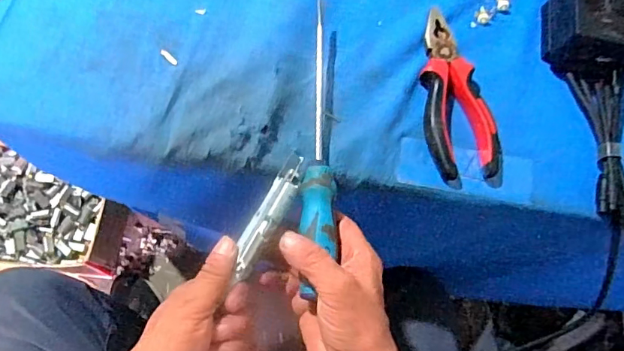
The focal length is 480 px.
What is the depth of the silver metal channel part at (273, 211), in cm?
37.0
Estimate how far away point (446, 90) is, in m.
0.403
